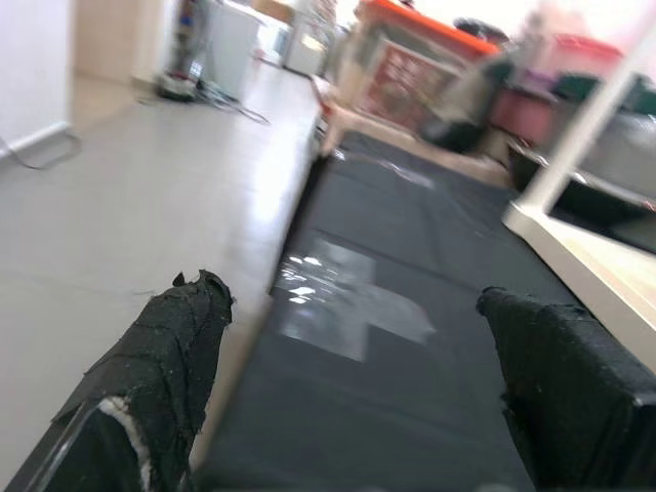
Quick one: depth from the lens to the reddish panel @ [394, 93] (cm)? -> 112.9 centimeters
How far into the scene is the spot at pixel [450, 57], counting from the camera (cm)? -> 110.1 centimeters
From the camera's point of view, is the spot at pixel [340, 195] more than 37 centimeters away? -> Yes
